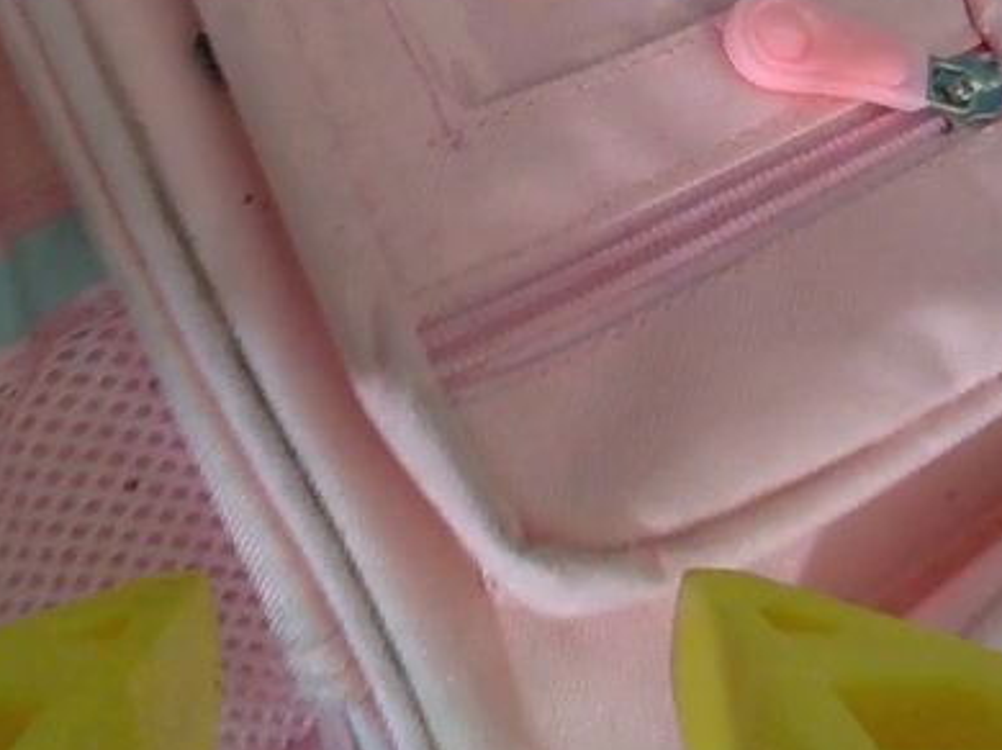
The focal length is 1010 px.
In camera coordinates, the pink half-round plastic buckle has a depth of 14 cm.
